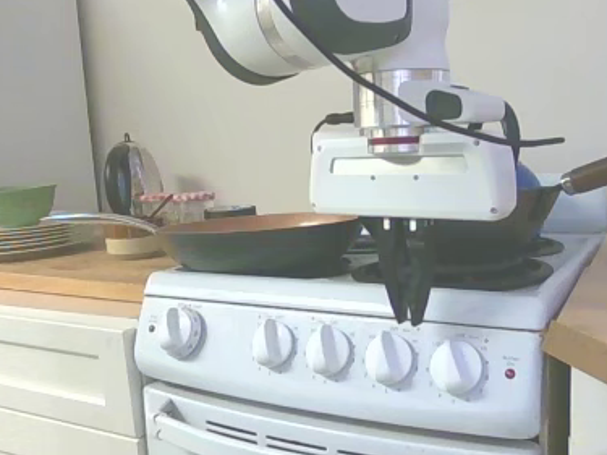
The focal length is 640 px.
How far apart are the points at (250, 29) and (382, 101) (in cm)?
12.0
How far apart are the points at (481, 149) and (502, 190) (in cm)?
3.6
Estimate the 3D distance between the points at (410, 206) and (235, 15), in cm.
21.3
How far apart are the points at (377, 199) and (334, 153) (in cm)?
6.4
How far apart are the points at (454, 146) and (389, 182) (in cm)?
7.1
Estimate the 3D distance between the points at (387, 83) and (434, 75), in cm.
4.0
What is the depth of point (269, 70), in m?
0.54
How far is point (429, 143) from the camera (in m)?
0.53
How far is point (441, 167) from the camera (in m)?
0.53
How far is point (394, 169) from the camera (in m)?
0.56
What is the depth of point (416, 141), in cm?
54.1
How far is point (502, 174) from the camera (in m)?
0.51
